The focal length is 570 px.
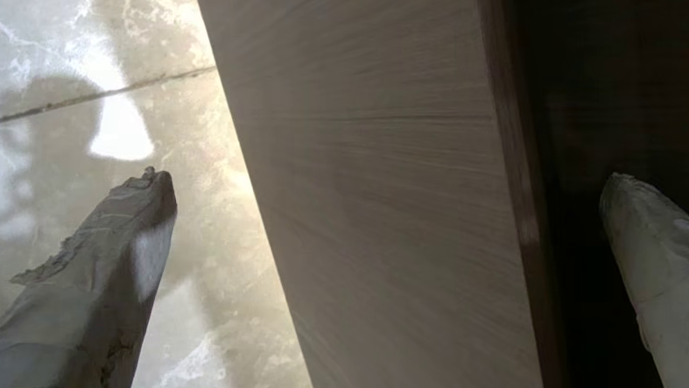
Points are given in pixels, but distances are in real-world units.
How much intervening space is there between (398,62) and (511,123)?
3.6 cm

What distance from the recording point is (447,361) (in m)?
0.151

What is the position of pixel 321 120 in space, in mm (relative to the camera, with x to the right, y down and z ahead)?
(-8, -24, 187)

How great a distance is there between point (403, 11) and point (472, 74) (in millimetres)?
26

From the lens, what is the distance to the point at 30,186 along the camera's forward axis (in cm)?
50.1

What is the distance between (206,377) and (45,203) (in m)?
0.232

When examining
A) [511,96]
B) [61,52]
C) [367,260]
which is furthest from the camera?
[61,52]

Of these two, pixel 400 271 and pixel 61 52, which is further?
pixel 61 52

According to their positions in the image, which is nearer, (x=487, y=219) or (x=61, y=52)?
(x=487, y=219)

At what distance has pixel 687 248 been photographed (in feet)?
0.300

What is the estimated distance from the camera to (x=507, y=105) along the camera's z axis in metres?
0.100

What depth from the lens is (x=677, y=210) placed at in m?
0.103

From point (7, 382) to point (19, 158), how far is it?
495mm

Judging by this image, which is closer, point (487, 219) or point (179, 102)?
point (487, 219)

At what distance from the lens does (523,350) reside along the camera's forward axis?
114 mm

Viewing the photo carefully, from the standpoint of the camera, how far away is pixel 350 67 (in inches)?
5.96

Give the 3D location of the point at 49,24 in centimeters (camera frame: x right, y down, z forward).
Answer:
(-25.7, -14.7, 49.6)

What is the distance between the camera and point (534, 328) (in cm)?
10.9

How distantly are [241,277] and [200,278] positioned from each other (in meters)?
0.042

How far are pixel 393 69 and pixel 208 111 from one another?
0.453m

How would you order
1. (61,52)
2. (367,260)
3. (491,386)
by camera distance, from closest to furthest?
(491,386), (367,260), (61,52)

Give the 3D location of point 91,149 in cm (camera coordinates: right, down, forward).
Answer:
(-23.2, -4.1, 51.8)

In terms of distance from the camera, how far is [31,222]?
504 mm
